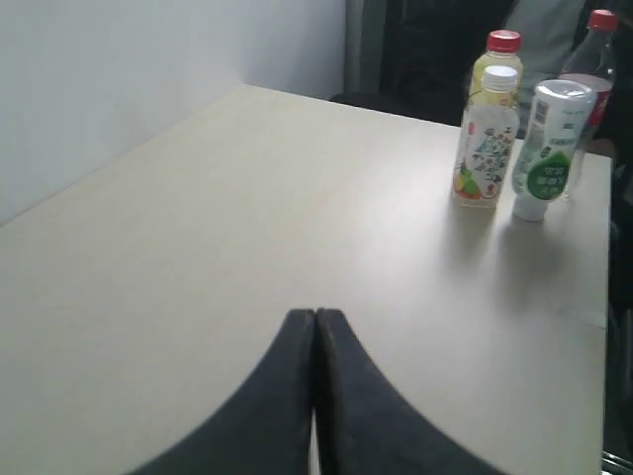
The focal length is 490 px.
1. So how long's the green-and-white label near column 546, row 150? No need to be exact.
11cm
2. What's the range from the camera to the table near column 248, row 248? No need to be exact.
61cm
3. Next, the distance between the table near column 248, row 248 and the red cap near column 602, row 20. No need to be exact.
48cm
